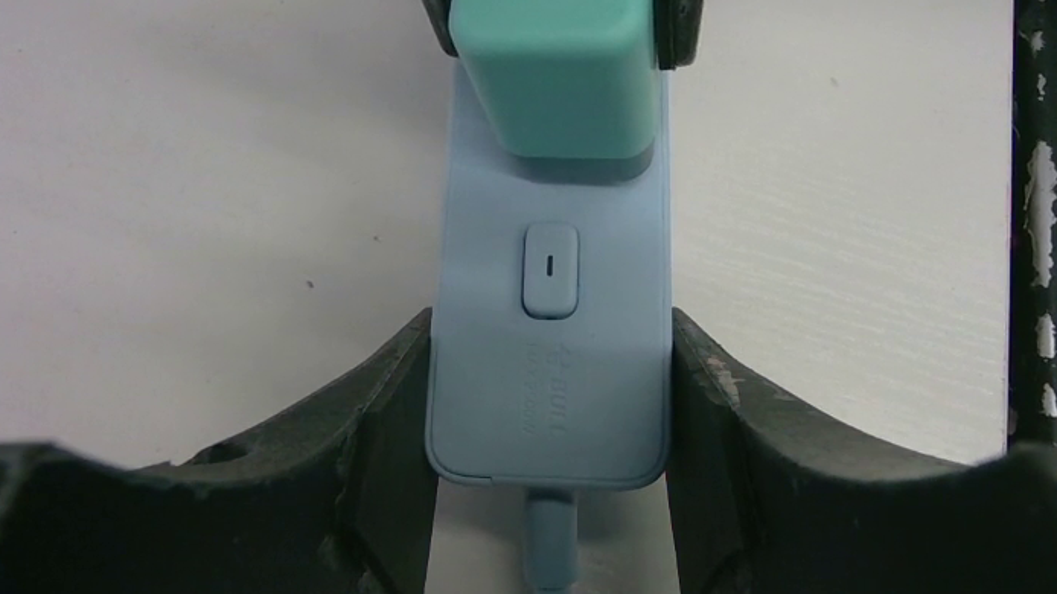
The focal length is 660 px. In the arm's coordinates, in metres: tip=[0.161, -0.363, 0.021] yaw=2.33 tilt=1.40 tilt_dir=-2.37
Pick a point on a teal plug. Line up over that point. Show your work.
Teal plug: pixel (550, 8)
Spot straight below the gripper: (554, 322)
Gap right in the picture ≈ 0.004 m
Gap up in the picture ≈ 0.007 m
Picture right, in the arm's axes = (cos(yaw), sin(yaw)) = (cos(2.33), sin(2.33)) = (-0.688, 0.725)
Picture up, in the arm's axes = (-sin(yaw), cos(yaw)) = (-0.725, -0.688)
Move = gap right × picture right + gap up × picture up = 0.004 × (-0.688, 0.725) + 0.007 × (-0.725, -0.688) = (-0.008, -0.002) m
Goal = tip + move = (0.161, -0.363) + (-0.008, -0.002) = (0.153, -0.365) m
Length of the move = √((-0.008)² + (-0.002)²) = 0.008 m
Lined up to begin with (within 0.02 m)? 0.008 < 0.02, so yes
